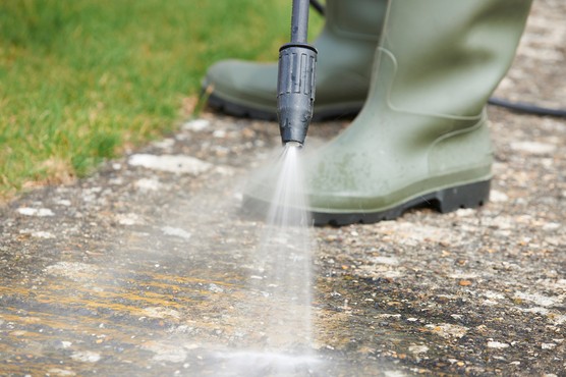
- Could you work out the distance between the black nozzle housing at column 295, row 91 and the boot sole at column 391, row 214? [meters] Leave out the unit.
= 0.33
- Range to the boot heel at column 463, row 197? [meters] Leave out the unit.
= 1.55
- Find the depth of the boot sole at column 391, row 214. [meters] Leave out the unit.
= 1.50
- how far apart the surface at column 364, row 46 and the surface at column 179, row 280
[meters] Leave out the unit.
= 0.66
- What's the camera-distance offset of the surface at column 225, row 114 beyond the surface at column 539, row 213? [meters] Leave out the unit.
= 0.34
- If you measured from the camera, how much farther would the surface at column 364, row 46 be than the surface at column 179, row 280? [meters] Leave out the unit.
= 0.53
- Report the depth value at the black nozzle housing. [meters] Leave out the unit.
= 1.22
